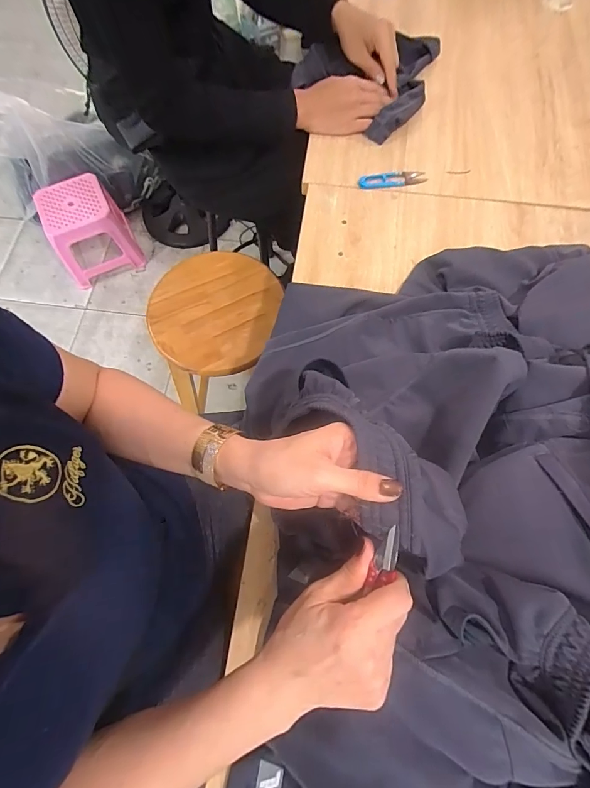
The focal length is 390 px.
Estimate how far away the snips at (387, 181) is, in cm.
69.7
